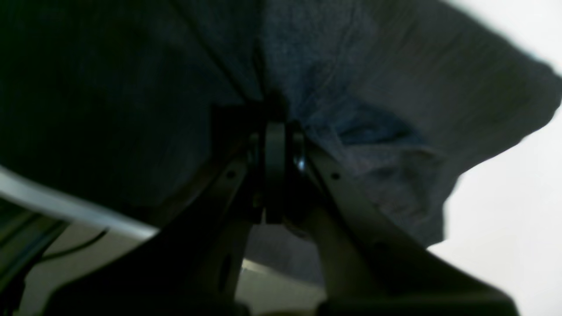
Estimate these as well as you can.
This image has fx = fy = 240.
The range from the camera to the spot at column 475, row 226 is 8 inches.
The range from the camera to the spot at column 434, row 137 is 6 inches.
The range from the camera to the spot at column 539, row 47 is 6 inches.
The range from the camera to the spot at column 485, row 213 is 7 inches.
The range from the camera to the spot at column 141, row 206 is 6 inches.
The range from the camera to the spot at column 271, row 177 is 4 inches.
